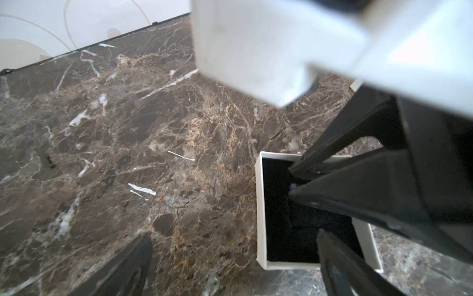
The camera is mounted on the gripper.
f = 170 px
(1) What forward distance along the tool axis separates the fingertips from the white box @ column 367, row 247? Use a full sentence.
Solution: To be level with the white box @ column 367, row 247, the gripper must still advance 0.6 cm.
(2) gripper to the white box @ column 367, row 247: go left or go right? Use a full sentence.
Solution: Compared with the jaws, the white box @ column 367, row 247 is off to the right.
